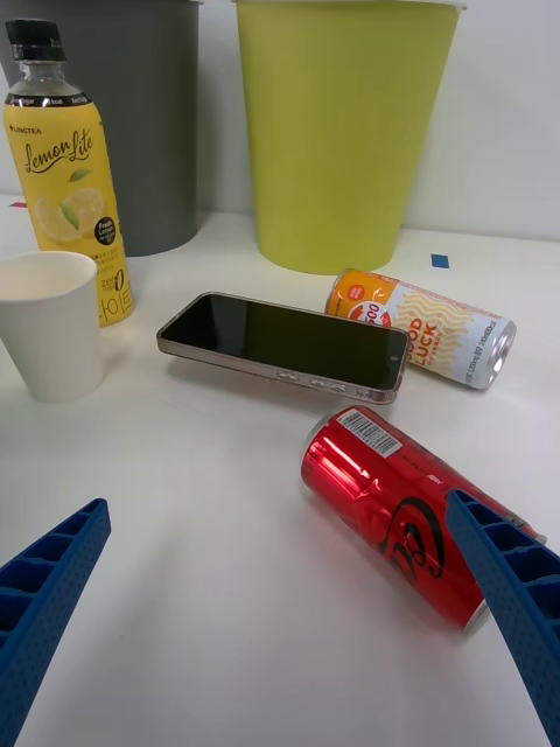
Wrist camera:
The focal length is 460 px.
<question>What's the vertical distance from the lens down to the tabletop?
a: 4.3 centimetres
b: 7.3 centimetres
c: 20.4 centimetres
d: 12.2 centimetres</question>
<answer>c</answer>
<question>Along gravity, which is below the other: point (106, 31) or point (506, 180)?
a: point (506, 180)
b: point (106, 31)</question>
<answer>a</answer>
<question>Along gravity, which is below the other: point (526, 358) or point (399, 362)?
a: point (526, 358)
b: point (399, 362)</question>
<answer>a</answer>
